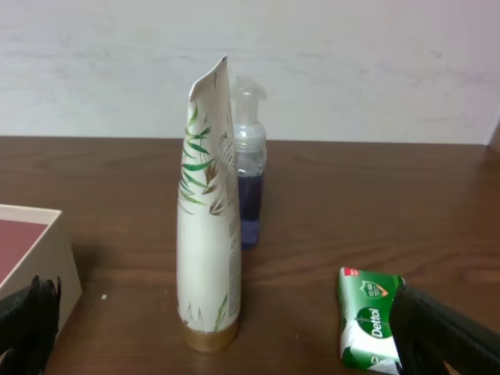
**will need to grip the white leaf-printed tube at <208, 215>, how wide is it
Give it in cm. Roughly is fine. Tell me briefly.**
Somewhere near 4 cm.

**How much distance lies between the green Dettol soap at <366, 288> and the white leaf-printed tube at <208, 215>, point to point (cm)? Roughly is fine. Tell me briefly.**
Close to 17 cm.

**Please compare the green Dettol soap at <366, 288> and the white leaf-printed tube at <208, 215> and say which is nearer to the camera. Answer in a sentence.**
That's the white leaf-printed tube.

